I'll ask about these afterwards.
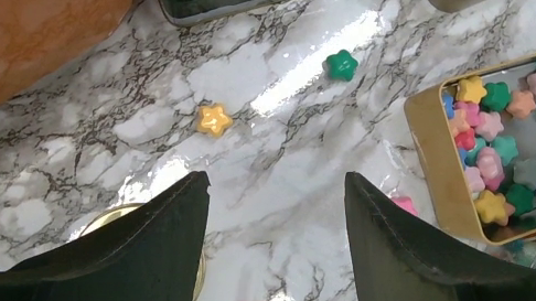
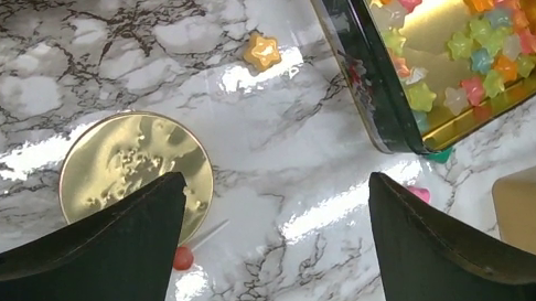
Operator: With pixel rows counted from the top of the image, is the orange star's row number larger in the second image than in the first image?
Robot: No.
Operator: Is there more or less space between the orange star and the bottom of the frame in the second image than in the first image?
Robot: More.
